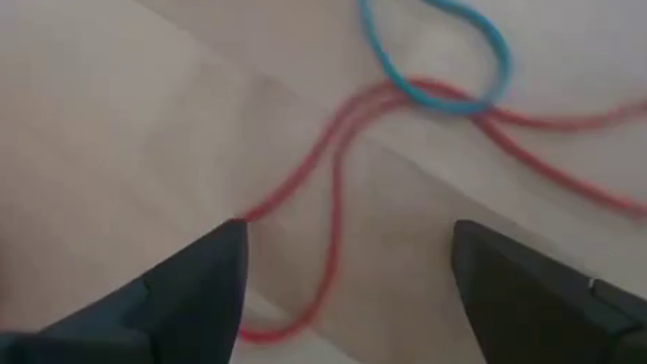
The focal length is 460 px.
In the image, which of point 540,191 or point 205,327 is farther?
point 540,191

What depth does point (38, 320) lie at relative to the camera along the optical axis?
0.115 meters

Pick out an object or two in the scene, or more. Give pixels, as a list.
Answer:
- thin red rubber band [540, 142]
- thin blue rubber band [428, 14]

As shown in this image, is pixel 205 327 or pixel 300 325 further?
pixel 300 325

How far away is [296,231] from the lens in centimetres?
11.3

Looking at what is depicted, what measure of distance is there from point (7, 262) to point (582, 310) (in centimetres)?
13.0

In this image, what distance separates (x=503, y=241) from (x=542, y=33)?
56 millimetres

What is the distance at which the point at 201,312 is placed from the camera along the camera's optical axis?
7.3 cm

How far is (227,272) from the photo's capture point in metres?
0.085

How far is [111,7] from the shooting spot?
125mm

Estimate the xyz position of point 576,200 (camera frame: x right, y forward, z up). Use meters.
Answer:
(0.059, 0.109, -0.004)

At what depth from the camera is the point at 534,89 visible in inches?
4.44

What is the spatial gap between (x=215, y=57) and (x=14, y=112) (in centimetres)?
5.8

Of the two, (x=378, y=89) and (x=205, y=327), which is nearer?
(x=205, y=327)

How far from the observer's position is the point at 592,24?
11.4cm

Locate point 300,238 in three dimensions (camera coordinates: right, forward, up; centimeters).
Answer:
(-0.6, 11.3, -1.4)

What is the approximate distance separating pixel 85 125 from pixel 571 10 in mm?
128

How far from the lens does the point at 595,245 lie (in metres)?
0.107
